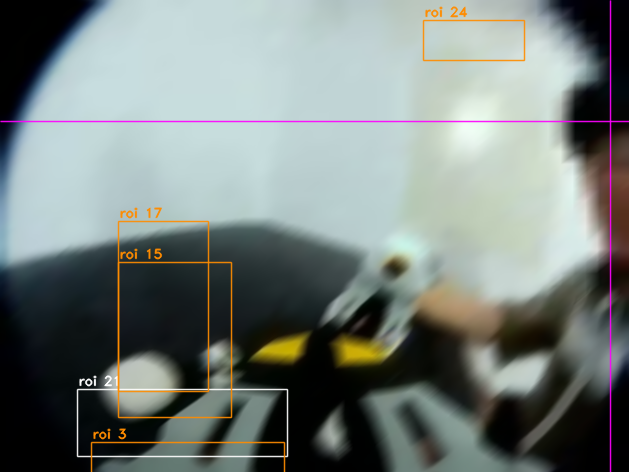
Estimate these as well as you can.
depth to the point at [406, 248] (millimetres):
210
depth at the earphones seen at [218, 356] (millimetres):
144
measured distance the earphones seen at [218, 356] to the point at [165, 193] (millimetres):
460
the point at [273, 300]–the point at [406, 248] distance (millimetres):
193
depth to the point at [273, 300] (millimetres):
287
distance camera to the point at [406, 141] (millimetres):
574
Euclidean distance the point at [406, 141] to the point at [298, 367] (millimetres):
687
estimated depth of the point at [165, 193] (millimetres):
408
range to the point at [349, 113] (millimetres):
614
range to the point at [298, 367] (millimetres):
75
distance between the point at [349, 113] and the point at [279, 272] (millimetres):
576
